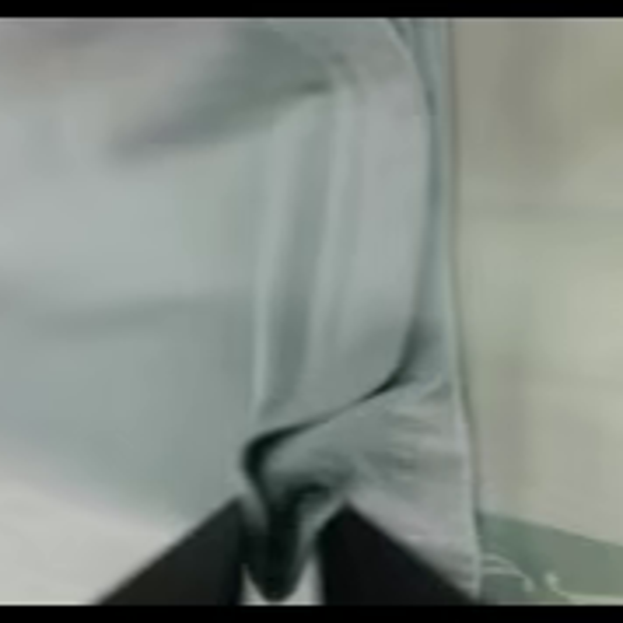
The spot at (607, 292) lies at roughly 17.3 cm from the camera.
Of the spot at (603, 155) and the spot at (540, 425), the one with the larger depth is the spot at (540, 425).
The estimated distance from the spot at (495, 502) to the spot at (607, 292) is 7.8 cm.
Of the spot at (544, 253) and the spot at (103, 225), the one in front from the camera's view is the spot at (544, 253).
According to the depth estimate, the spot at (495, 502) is 22.5 cm from the camera.
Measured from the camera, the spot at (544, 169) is 16.7 cm away.
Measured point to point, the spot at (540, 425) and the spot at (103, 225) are 14.2 cm apart.
